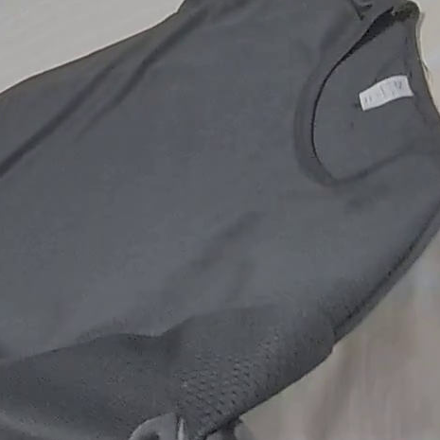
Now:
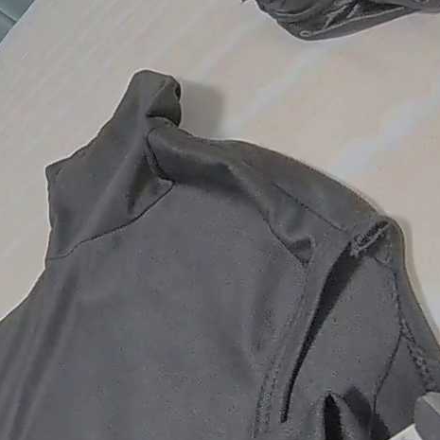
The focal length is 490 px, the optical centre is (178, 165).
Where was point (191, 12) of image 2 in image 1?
out of view
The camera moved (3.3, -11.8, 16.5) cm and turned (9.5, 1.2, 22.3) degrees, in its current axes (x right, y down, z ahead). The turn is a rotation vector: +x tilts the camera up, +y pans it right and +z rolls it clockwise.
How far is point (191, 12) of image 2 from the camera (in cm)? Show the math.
Same point in image 1: out of view, so can't triangulate
Depth by eye ≈ 41.6 cm
